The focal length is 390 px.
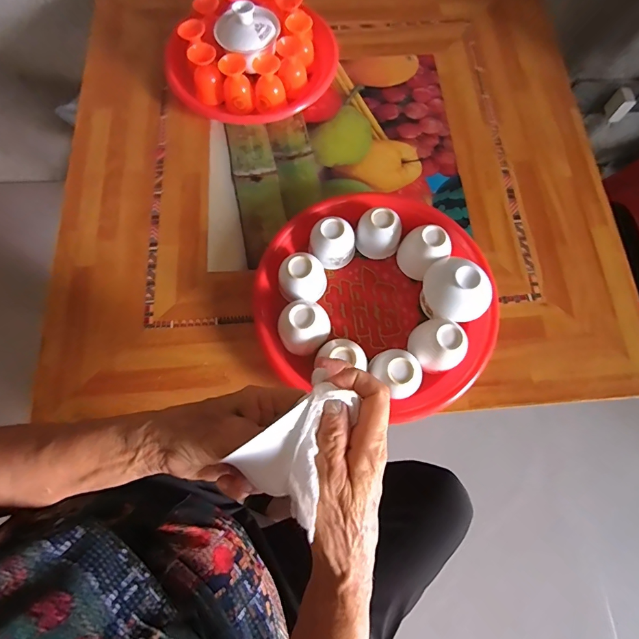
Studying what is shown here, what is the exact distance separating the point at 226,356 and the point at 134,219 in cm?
21.0

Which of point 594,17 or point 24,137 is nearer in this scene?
point 594,17

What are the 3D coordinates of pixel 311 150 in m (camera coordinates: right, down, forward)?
(-0.010, -0.219, 0.501)

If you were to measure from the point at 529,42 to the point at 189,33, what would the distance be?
0.477 metres

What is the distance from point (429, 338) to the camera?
1.294 feet

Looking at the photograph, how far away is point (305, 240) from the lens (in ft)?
1.451

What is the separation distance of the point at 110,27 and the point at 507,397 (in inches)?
28.94

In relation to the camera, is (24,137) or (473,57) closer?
(473,57)

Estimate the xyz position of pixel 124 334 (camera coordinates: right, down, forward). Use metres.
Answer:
(-0.215, 0.017, 0.425)

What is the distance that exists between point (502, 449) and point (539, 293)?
1.936 ft

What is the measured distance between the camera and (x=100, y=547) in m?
0.279

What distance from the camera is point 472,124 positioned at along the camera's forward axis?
0.515 meters

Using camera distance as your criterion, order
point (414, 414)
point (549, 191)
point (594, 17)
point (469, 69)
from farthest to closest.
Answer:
point (594, 17)
point (469, 69)
point (549, 191)
point (414, 414)

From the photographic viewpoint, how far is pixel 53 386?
40.6 cm

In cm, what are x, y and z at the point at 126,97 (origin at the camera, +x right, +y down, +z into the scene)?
(-26.5, -30.6, 53.1)

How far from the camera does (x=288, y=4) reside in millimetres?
508

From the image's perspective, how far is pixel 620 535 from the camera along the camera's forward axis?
899 mm

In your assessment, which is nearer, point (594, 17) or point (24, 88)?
point (594, 17)

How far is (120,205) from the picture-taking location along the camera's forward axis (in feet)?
1.550

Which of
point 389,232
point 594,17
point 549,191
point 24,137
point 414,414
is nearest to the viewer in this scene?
point 414,414

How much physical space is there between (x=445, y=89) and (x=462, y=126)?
6.4 cm

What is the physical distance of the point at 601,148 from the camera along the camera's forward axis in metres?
1.040

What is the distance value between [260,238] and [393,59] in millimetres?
342
